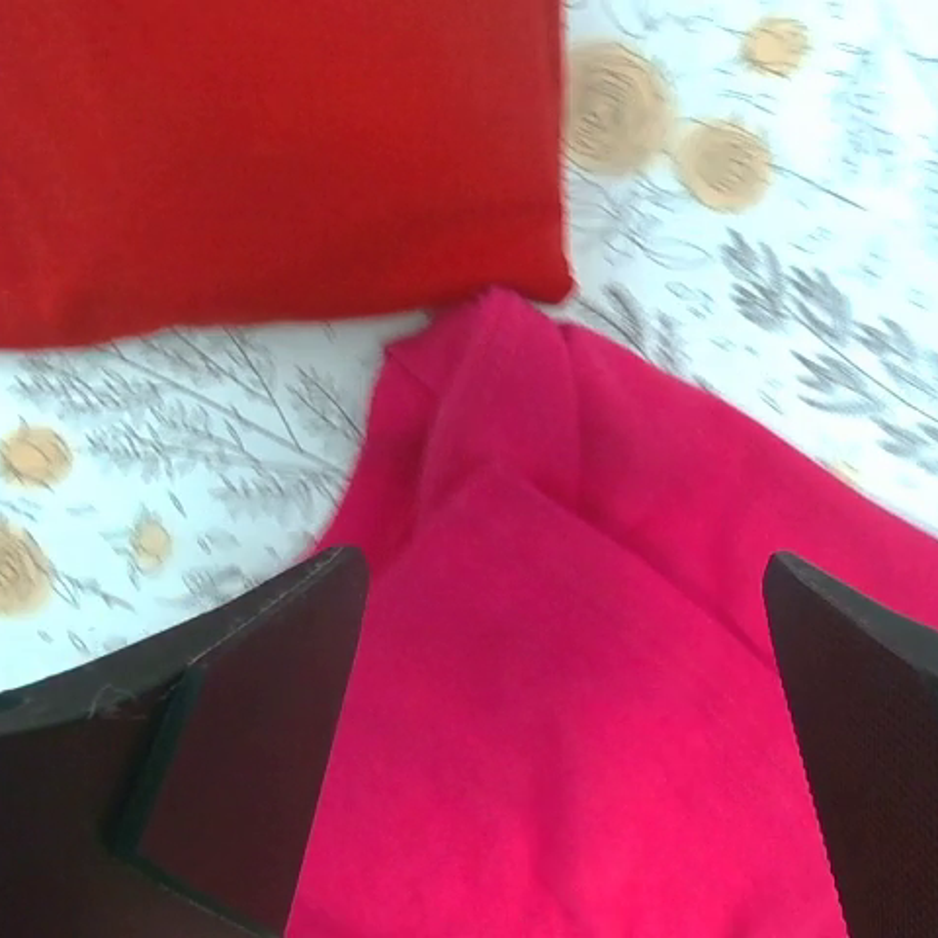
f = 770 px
Tell me how far the end effector's fingertips are from the crimson cloth @ [565, 753].
10.7 cm
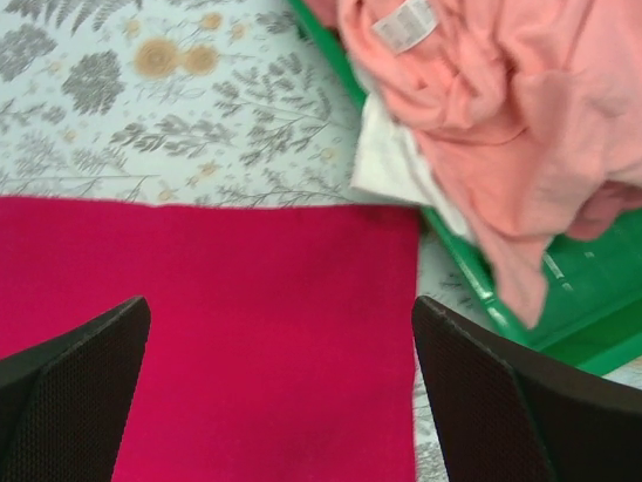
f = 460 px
Tell me how far the end effector's fingertips are from the crimson cloth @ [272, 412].
20.2 cm
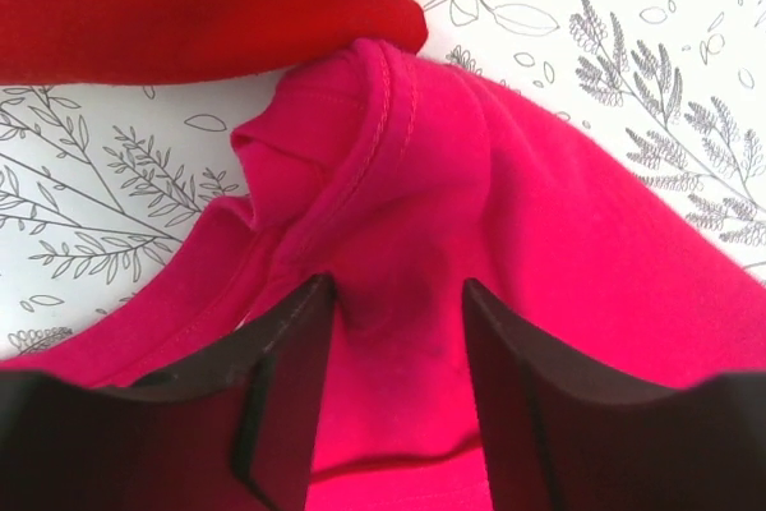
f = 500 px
Tell me how far the end effector's fingertips are from the crimson-magenta soft cloth t-shirt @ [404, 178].
4.0 cm
